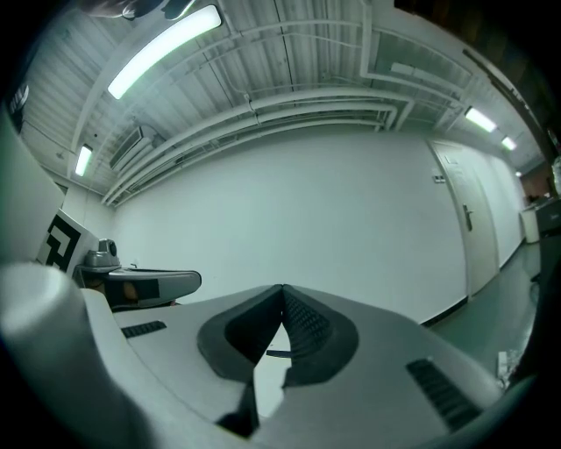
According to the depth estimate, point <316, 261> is 40.6in from the camera.
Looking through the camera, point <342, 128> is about 50.8in away.
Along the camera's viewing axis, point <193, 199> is 57.3in out.
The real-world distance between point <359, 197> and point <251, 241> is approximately 41.9in.
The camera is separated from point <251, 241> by 46.4in.
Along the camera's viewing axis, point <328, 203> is 44.1in out.
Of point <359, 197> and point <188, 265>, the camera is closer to point <359, 197>.
